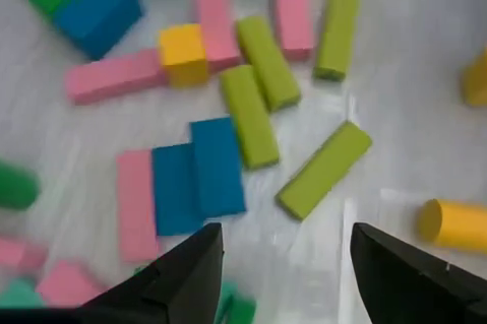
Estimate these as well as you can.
Does nudging the yellow block near (463, 227) on its left side, as the camera sees it, move it farther or closer, relative to the blue block near (180, 218)?
(A) closer (B) farther
Answer: (B) farther
Taking horizontal pixel position as a number rising toward the right, does the pink bar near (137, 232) score lower than the yellow block near (463, 227)?
(A) no (B) yes
Answer: (B) yes
Which side of the pink bar do I put my fingers on to slide it closer to the gripper, left or right, in the camera view?
(A) left (B) right
Answer: (A) left
